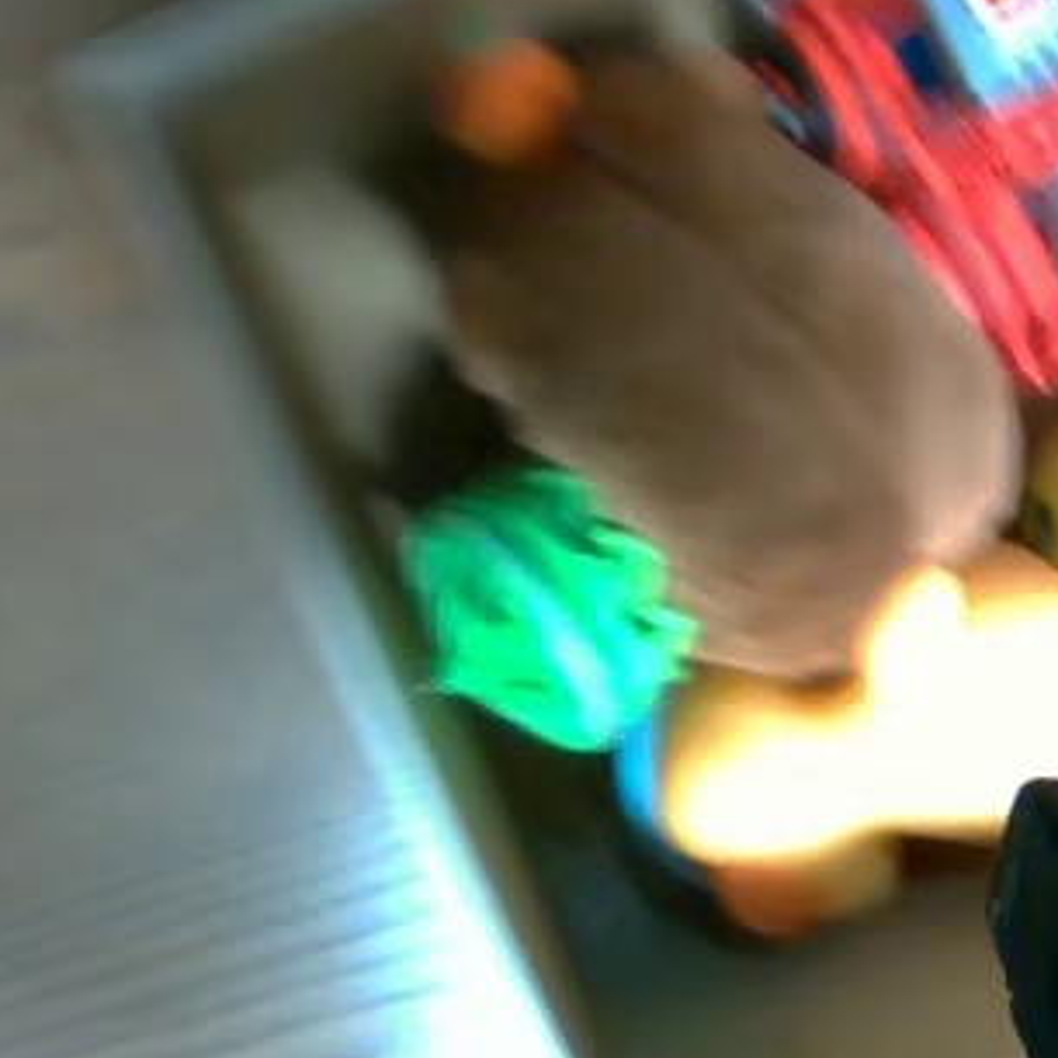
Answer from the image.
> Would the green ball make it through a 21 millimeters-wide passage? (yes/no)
no
